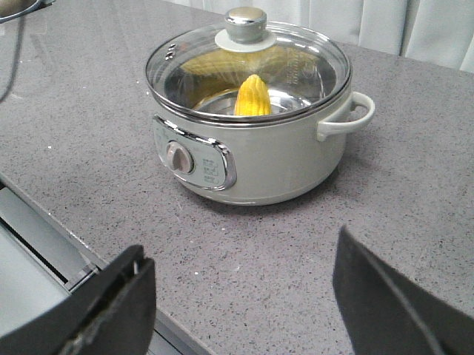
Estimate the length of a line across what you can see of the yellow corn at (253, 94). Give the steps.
Physical span ≈ 4.0 cm
Opposite edges: (237, 95), (268, 94)
Span in pixels = √((268 - 237)² + (95 - 94)²) = 31 px
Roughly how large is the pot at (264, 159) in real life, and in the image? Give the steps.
Physical span ≈ 24.7 cm
Opposite edges: (158, 155), (348, 61)
Span in pixels = √((348 - 158)² + (155 - 61)²) = 212 px
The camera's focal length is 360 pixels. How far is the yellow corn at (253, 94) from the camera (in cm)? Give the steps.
Depth = focal length · physical span / span in pixels = 360 · 4.0 / 31 = 46.5 cm
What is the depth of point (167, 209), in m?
0.460
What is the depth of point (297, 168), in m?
0.396
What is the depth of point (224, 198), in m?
0.422
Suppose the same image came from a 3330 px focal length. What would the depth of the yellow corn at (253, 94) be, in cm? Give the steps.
Depth = focal length · physical span / span in pixels = 3330 · 4.0 / 31 = 429.7 cm
